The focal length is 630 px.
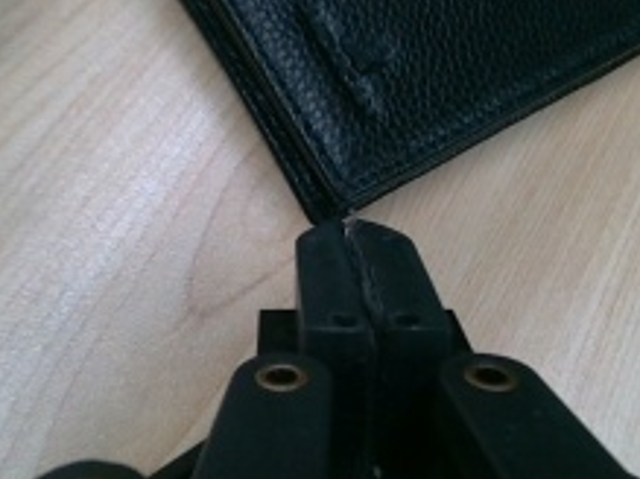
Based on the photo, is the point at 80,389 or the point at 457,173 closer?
the point at 80,389

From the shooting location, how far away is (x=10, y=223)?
116 millimetres

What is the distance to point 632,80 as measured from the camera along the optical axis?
6.93 inches

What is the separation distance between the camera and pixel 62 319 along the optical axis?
115 mm

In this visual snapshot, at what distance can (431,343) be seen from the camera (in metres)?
0.077

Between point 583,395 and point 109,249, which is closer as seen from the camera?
point 109,249

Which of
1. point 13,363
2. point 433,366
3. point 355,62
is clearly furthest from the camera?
point 355,62

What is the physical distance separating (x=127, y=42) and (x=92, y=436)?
0.266ft

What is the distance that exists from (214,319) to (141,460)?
0.029m

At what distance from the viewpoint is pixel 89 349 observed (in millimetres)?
115

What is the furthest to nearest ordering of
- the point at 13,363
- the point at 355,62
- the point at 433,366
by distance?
the point at 355,62 > the point at 13,363 > the point at 433,366

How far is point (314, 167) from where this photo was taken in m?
0.127

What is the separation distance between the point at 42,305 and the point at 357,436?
0.067 m

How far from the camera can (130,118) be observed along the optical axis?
0.424 ft

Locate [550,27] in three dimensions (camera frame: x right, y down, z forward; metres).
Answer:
(0.053, -0.049, 0.149)

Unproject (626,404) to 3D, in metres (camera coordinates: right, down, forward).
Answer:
(0.069, 0.037, 0.147)

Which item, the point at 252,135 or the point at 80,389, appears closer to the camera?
the point at 80,389

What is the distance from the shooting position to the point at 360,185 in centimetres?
12.6

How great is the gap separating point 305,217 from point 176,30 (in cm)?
5.0

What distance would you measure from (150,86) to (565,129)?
103 mm

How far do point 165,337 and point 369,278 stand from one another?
5.1cm

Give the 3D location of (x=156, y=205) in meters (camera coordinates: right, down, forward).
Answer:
(-0.033, -0.007, 0.126)

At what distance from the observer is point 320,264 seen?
0.296 ft
